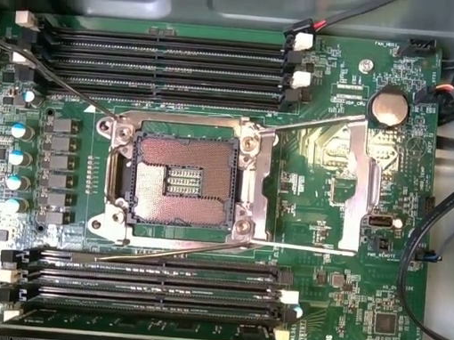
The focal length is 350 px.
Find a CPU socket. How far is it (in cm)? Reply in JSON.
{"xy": [166, 180], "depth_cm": 19.7}
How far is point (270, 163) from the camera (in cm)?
18.6
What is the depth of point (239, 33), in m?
0.20
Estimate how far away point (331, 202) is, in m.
0.20
